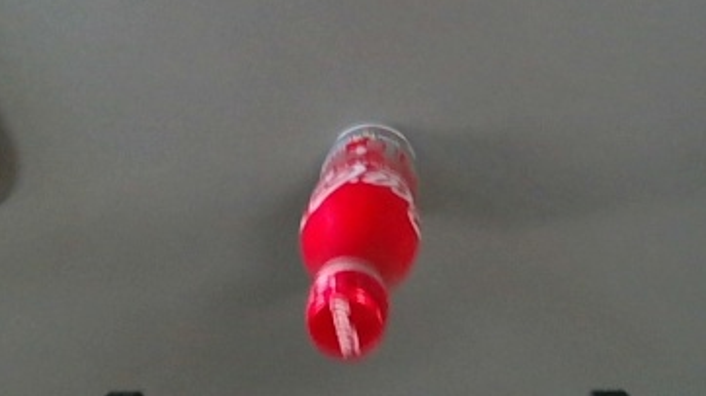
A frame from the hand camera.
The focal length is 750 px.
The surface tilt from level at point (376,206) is 77 deg.
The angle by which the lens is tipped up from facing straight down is 19 deg.
